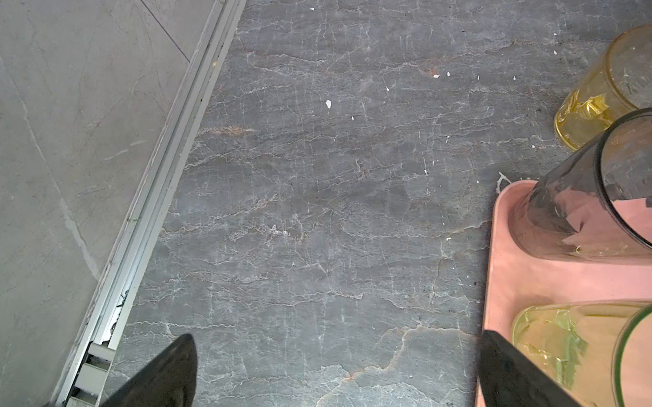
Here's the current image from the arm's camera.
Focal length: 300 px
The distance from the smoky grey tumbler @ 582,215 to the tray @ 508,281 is 121 millimeters.
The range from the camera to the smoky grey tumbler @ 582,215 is 175 millimeters.
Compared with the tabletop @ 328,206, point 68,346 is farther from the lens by 49 millimeters.
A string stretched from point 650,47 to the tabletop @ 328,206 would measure 308 millimeters.
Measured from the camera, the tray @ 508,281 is 278 millimeters away.
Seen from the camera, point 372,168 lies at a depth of 324 millimeters.
